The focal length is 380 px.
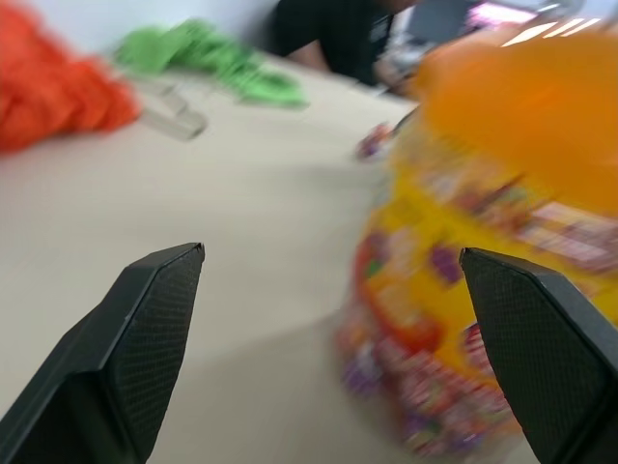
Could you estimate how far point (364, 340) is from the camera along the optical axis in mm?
201

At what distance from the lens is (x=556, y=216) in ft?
0.362

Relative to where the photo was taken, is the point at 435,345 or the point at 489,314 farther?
the point at 435,345

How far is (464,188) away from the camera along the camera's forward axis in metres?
0.127

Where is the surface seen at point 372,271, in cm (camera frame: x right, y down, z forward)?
(3.0, 1.8, 18.0)

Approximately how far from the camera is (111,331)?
60 millimetres

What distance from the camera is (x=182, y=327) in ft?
0.279

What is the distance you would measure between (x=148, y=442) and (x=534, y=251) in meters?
0.115

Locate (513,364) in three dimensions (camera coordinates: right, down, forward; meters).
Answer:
(0.042, 0.027, 0.077)

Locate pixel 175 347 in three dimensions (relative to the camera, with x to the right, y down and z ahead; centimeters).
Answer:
(-2.8, 2.4, 8.0)

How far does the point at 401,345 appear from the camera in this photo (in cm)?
17.3

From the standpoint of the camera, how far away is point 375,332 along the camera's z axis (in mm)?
188

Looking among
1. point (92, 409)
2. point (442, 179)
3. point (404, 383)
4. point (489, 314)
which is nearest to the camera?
point (92, 409)

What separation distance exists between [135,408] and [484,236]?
11.1 cm

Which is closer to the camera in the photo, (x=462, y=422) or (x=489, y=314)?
(x=489, y=314)

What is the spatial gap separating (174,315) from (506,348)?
71mm

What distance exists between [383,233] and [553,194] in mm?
70

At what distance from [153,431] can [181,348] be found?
0.019 m

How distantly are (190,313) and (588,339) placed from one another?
0.263 feet

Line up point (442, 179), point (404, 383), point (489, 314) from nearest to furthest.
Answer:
1. point (489, 314)
2. point (442, 179)
3. point (404, 383)

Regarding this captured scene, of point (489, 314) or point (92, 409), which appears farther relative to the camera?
point (489, 314)

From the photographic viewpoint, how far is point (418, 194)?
14.3cm

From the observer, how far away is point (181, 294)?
8.5cm
